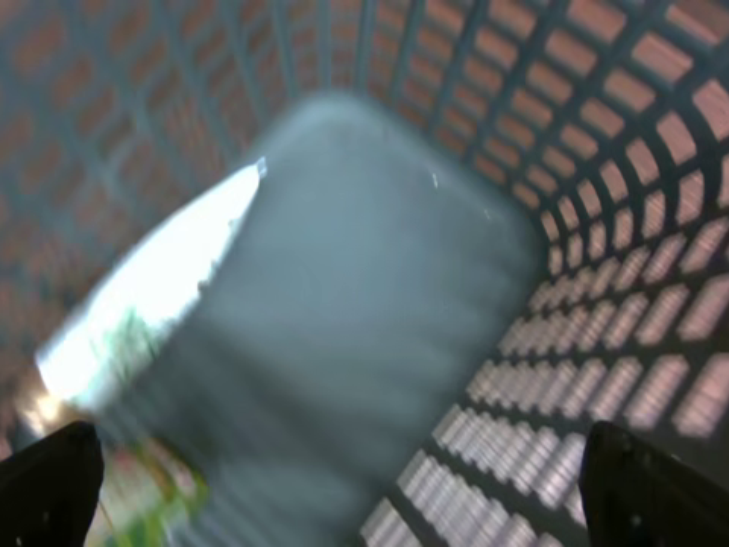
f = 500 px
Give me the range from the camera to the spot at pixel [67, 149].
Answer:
The distance from the camera to the spot at pixel [67, 149] is 229 millimeters.
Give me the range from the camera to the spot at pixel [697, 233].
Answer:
The distance from the camera to the spot at pixel [697, 233] is 214 millimeters.
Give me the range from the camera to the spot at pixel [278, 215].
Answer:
The distance from the camera to the spot at pixel [278, 215] is 372 millimeters.
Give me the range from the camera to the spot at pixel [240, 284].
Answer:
The distance from the camera to the spot at pixel [240, 284] is 357 millimeters.
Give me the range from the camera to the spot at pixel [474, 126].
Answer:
The distance from the camera to the spot at pixel [474, 126] is 335 millimeters.
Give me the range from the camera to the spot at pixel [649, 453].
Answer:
The distance from the camera to the spot at pixel [649, 453] is 80 millimeters.
